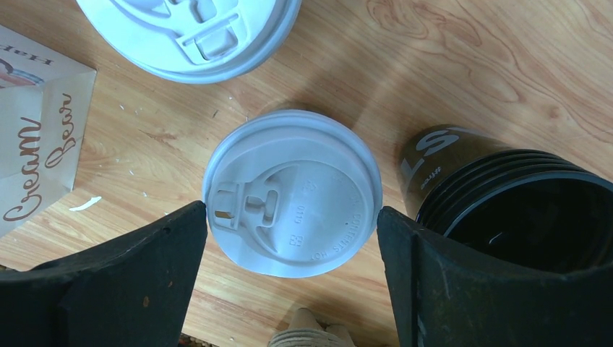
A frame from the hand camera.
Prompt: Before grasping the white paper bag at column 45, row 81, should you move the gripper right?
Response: no

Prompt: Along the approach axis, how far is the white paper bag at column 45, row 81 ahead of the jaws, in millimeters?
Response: ~69mm

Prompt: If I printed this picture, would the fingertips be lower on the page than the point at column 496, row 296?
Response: no

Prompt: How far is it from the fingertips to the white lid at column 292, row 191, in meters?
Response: ~0.011m

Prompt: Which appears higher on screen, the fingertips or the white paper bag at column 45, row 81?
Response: the white paper bag at column 45, row 81

